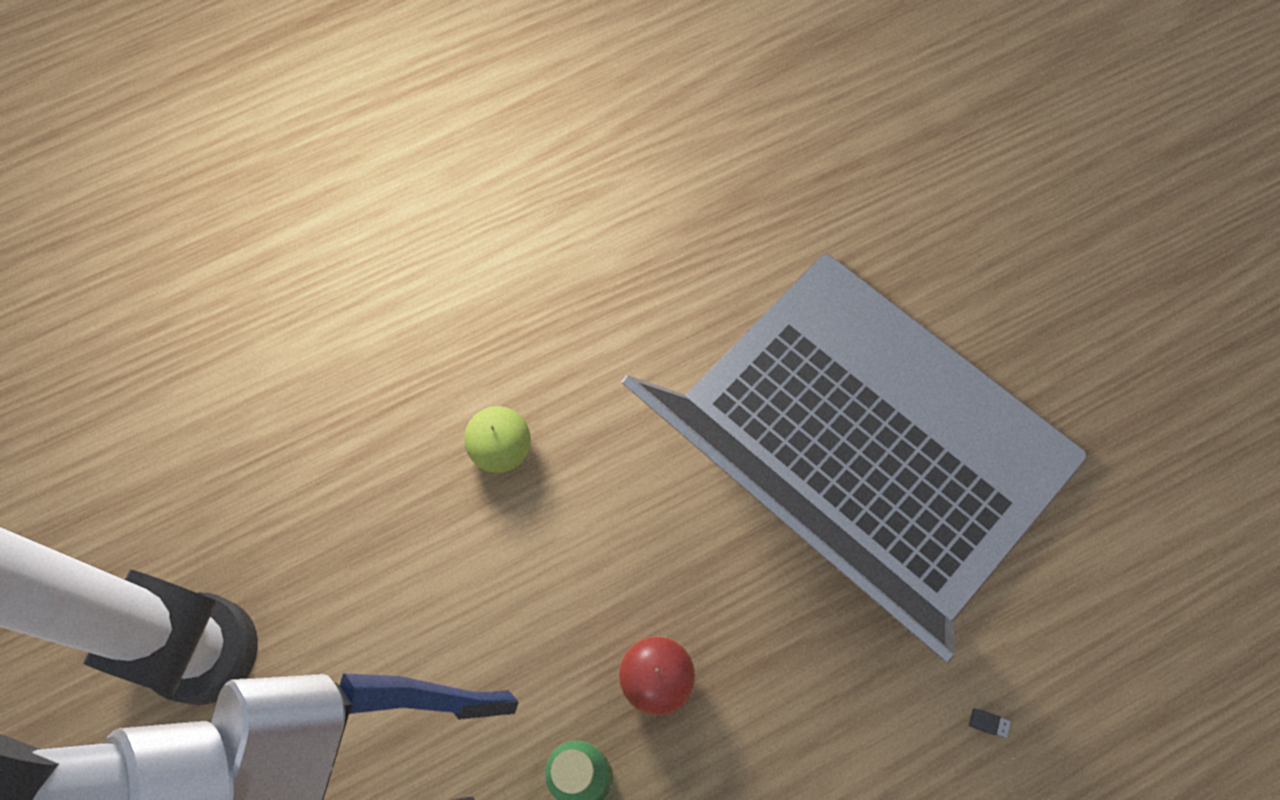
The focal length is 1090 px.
Prompt: is the bottle @ (578,772) nearer to camera compared to the laptop @ (875,446)
Response: yes

Prompt: So how far away from us is the plug @ (989,723) in this picture?
Response: around 91.9cm

Prompt: Roughly how far is the bottle @ (578,772) from the plug @ (989,723) in the actual scene?
Response: around 36.4cm

